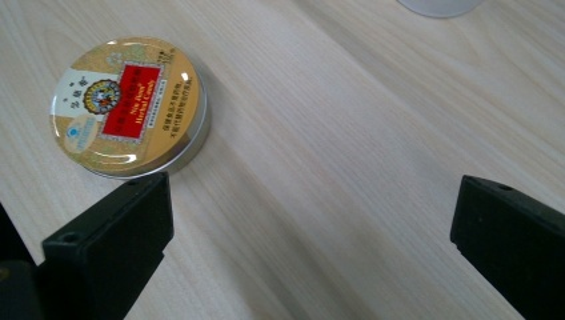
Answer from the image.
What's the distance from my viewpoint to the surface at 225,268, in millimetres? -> 134 mm
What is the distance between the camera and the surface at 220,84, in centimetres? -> 16.0 cm
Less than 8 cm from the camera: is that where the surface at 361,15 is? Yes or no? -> no
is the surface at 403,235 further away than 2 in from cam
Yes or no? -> yes
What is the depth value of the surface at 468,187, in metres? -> 0.080 m
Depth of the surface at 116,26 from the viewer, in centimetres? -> 17.3 cm
